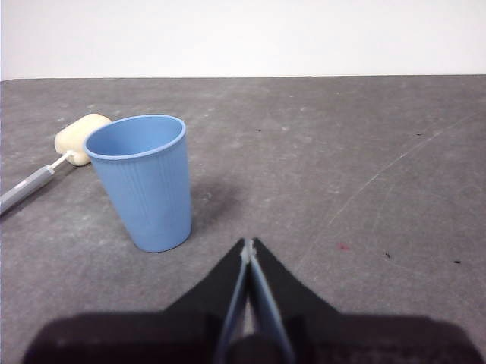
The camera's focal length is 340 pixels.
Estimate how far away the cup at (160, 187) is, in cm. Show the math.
Physical size ≈ 12.3 cm
Edge pixels: (125, 118), (186, 238)
Apparent size = √((186 - 125)² + (238 - 118)²) = 135 px
Depth = focal length · physical size / apparent size = 340 · 12.3 / 135 = 31.0 cm
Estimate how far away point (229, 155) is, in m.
0.462
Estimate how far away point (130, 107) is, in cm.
66.1
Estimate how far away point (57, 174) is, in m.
0.452
